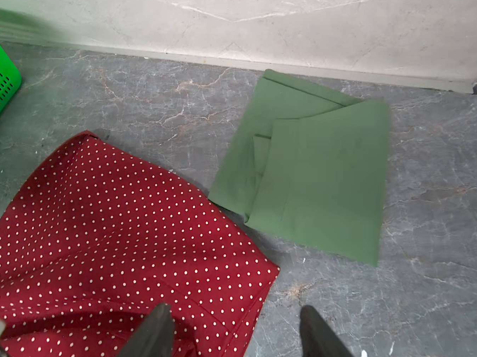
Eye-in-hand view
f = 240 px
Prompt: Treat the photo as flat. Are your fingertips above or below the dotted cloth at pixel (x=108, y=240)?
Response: below

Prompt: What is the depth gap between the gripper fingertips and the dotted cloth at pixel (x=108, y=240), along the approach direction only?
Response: approximately 19.3 centimetres

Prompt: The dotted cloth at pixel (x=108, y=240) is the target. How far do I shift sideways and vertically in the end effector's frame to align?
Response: left: 17.7 centimetres, then down: 12.7 centimetres

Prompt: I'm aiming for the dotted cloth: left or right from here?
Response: left

